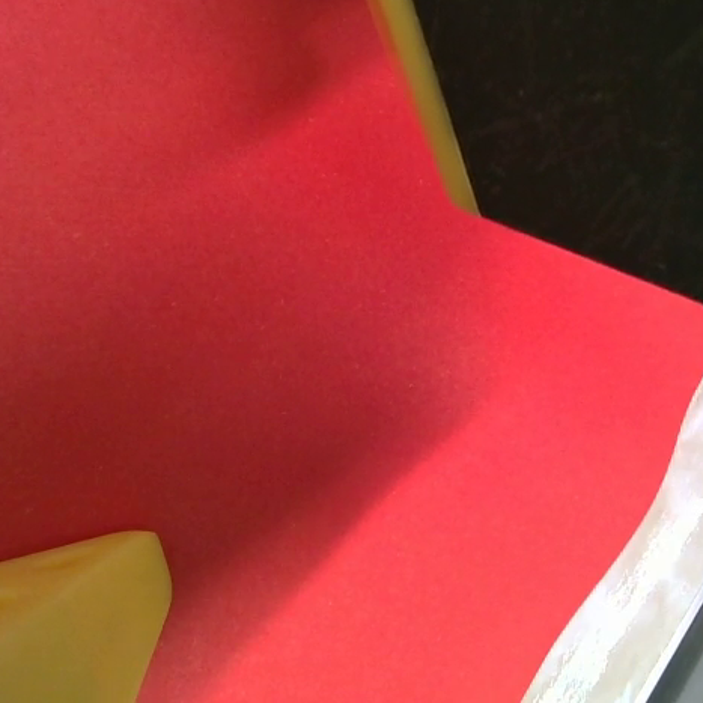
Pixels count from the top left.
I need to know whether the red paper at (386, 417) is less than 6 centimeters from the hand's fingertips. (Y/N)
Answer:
Y
